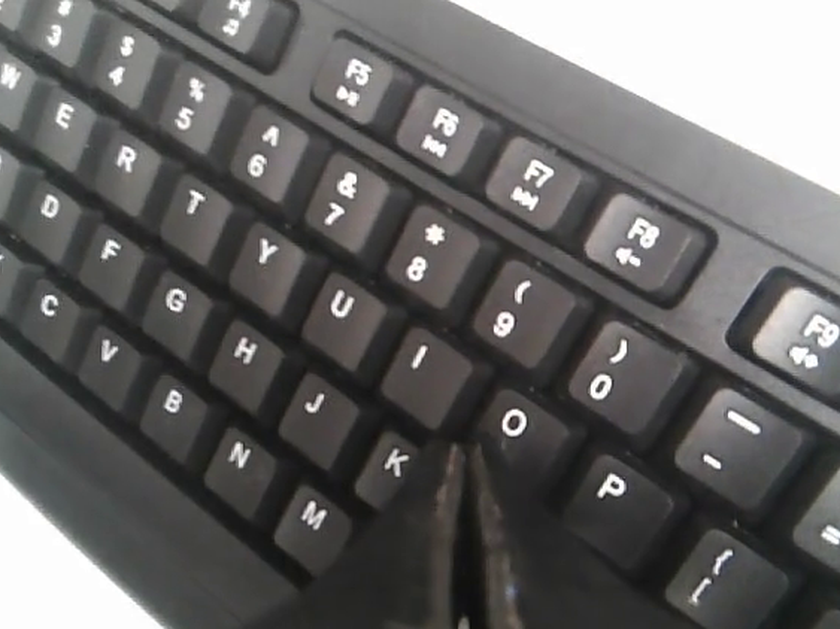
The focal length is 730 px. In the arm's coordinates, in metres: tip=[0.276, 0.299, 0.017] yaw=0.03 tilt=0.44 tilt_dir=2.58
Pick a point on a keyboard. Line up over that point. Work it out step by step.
Keyboard: at (303, 239)
Going straight down, the gripper lands at: (482, 517)
Error right in the image ≈ -0.039 m
Error up in the image ≈ 0.047 m
Image right, in the arm's axes = (cos(yaw), sin(yaw)) = (cos(0.03), sin(0.03)) = (1.000, 0.030)
Image up, in the arm's axes = (-sin(yaw), cos(yaw)) = (-0.030, 1.000)
Move = error right * image right + error up * image up = -0.039 * (1.000, 0.030) + 0.047 * (-0.030, 1.000) = (-0.040, 0.046) m
Goal = tip + move = (0.276, 0.299) + (-0.040, 0.046) = (0.236, 0.345) m
Distance to move = sqrt((-0.040)^2 + 0.046^2) = 0.061 m
Lined up already (within 0.02 m)? 0.061 >= 0.02, so no
